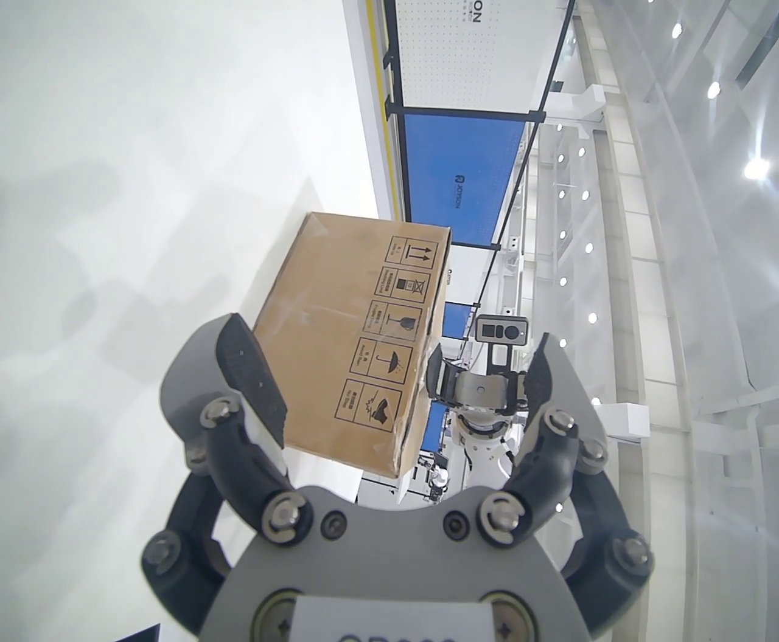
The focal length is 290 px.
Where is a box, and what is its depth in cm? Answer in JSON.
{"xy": [347, 331], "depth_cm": 24.7}
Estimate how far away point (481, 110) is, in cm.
207.2
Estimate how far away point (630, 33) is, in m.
4.90
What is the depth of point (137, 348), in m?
0.17
